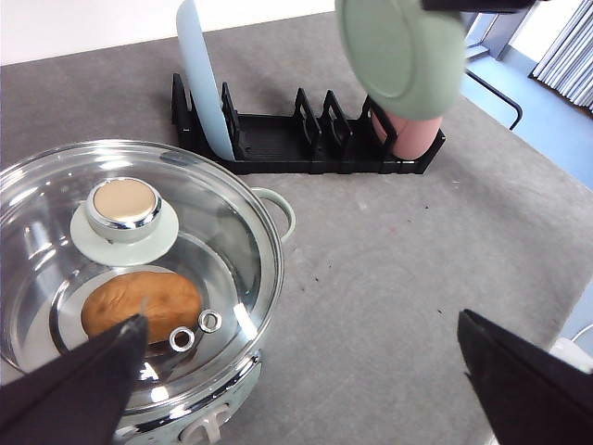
**Pixel 137,173 and pixel 451,308: which is further from the camera?**
pixel 451,308

**Pixel 24,76 and pixel 259,424: which is further from the camera?**
pixel 24,76

**Pixel 59,237 and pixel 468,207: which is further from the camera?**
pixel 468,207

